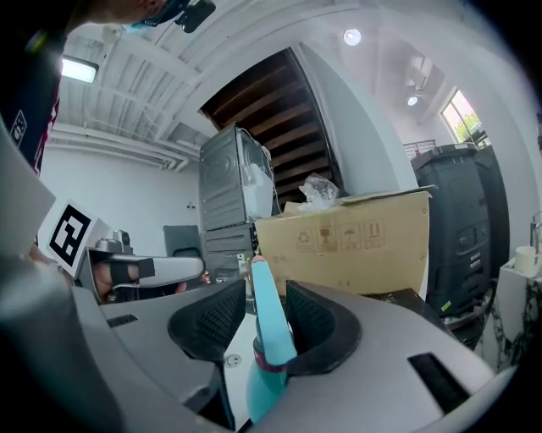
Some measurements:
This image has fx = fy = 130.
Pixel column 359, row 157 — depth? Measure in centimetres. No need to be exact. The distance between the lens and pixel column 359, row 157 is 127 cm.
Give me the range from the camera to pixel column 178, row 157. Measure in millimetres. Along the camera's viewing axis, pixel column 178, row 157 is 2831 mm out.
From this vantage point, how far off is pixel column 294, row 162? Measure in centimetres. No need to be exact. The distance between the lens and pixel column 294, row 162 is 307 cm.
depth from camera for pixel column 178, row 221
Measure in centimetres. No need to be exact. The estimated depth of pixel column 178, row 221 from the camera is 318 cm.
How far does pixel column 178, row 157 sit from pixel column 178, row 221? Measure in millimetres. The real-world distance between pixel column 178, row 221 and pixel column 178, row 157 is approximately 1759 mm.
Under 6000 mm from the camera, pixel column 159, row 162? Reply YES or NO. YES
